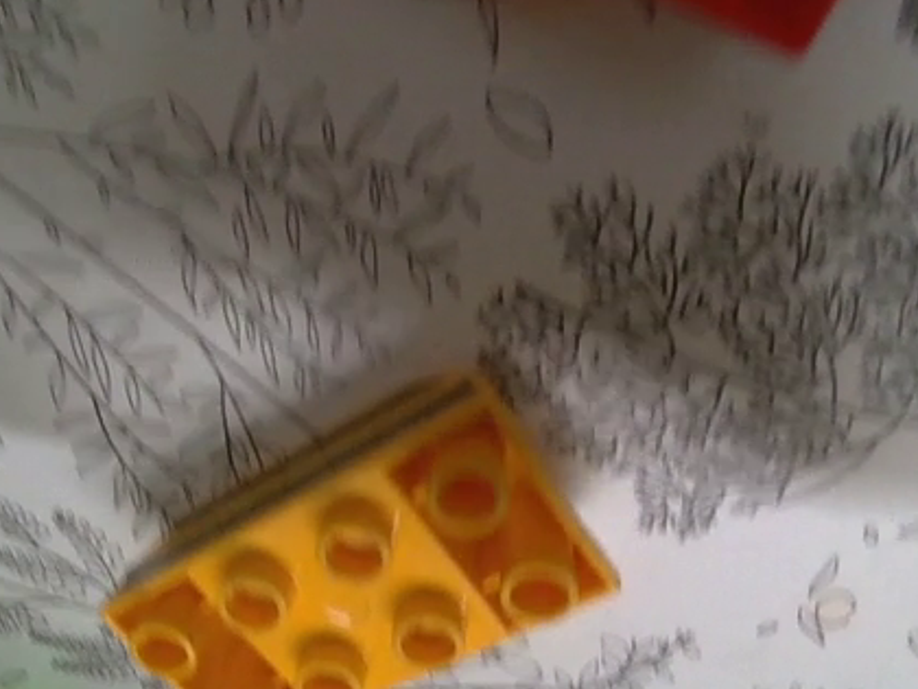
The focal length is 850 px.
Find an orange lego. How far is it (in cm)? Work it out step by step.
Location: (401, 545)
Opposite edges: (285, 461), (407, 679)
Size in the image = sqrt((407 - 285)^2 + (679 - 461)^2) = 250 px
Actual size ≈ 3.4 cm
Depth = focal length * actual size / size in the image = 850 * 3.4 / 250 = 11.6 cm
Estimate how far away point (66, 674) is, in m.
0.15
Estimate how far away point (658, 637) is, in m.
0.13
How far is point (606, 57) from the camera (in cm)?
9.4
